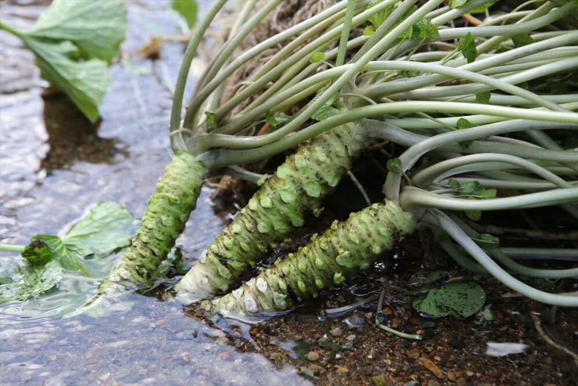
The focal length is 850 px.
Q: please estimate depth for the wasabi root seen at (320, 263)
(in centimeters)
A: roughly 46.7 cm
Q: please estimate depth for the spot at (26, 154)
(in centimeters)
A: roughly 65.0 cm
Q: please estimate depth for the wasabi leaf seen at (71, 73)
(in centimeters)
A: roughly 65.9 cm
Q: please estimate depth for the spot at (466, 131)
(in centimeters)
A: roughly 44.4 cm
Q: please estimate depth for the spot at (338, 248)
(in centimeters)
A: roughly 46.5 cm
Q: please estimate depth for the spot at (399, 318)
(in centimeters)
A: roughly 47.4 cm
